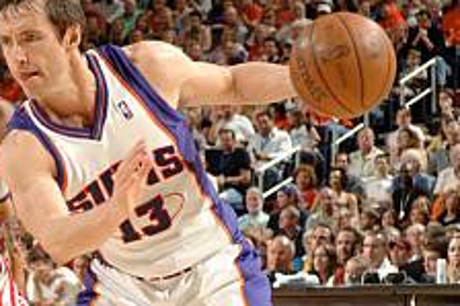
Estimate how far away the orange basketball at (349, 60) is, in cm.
427.3
